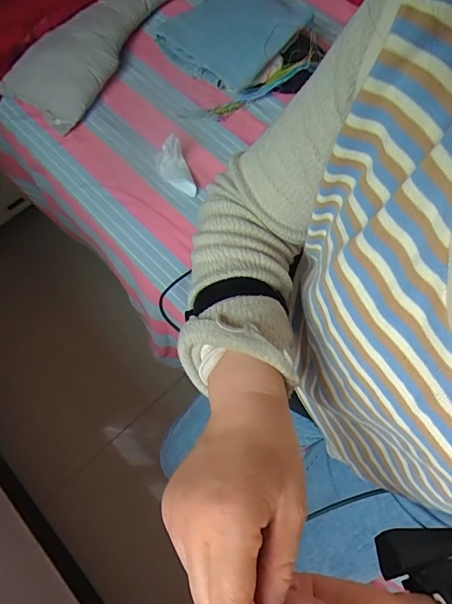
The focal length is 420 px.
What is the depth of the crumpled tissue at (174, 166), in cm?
73.4
